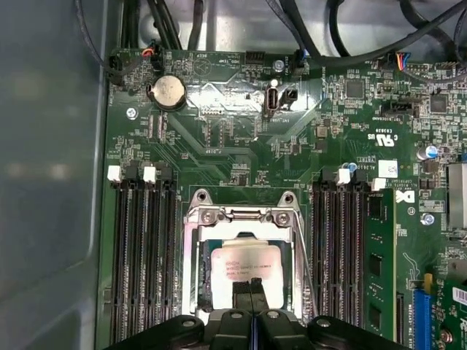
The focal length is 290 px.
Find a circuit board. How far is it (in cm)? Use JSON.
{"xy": [365, 117], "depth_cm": 19.2}
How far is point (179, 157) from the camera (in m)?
0.186
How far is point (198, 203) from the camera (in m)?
0.183
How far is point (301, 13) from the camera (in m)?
0.209
